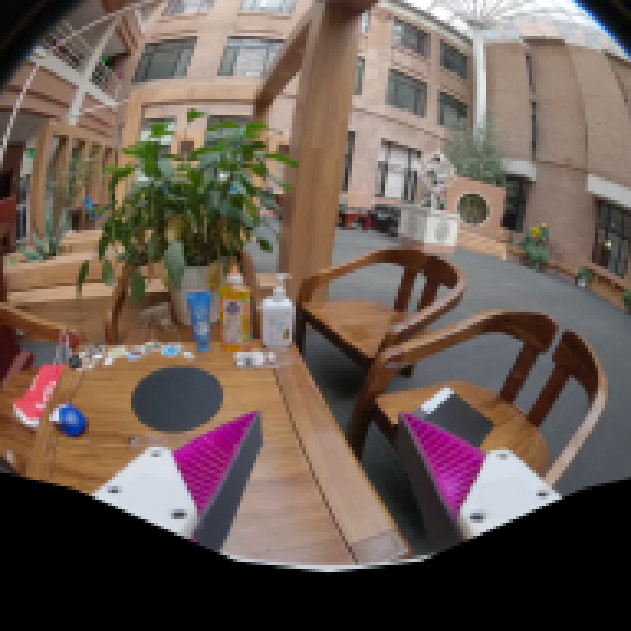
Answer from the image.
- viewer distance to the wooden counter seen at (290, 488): 39.6cm
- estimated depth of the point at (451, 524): 6.2cm
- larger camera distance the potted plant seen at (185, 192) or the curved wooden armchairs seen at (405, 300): the curved wooden armchairs
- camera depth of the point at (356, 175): 696.9cm
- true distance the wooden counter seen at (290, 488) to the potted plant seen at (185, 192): 103.9cm
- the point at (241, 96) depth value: 348.0cm
